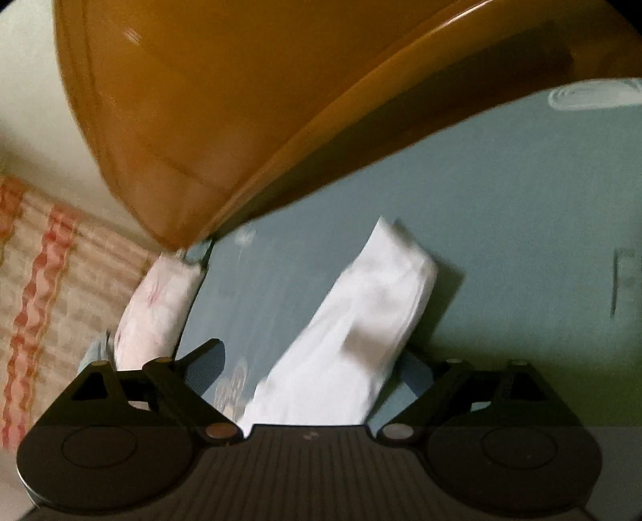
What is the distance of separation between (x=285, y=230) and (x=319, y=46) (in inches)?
8.37

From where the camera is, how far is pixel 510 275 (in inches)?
4.11

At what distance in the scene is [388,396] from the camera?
0.403 feet

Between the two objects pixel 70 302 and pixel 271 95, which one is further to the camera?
pixel 70 302

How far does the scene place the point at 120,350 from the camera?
2.516 feet

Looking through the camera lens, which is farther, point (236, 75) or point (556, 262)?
point (236, 75)

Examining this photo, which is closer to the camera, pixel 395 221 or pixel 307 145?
pixel 395 221

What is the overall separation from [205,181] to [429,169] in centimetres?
40.4

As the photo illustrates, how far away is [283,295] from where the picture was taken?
280mm

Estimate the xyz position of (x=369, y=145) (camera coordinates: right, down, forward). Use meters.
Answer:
(0.053, -0.120, 0.251)

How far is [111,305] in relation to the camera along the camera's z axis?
1.97 meters

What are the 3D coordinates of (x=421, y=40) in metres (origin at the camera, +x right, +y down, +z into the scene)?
(0.070, -0.150, 0.136)

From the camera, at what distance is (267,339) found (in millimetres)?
271

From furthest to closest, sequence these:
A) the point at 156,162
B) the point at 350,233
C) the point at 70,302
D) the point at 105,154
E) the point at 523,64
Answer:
the point at 70,302 → the point at 105,154 → the point at 156,162 → the point at 350,233 → the point at 523,64

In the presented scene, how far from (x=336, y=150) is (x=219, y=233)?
520 mm

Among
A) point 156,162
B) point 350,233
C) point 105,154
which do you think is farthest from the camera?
point 105,154

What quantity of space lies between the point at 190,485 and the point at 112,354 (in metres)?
1.07

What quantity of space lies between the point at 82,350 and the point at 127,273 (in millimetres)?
748

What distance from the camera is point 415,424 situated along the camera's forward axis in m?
0.06

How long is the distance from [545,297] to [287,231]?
11.27 inches

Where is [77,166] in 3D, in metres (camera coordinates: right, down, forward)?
(-1.482, -0.697, 1.362)

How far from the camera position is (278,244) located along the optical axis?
1.148 feet

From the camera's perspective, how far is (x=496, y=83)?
140 millimetres
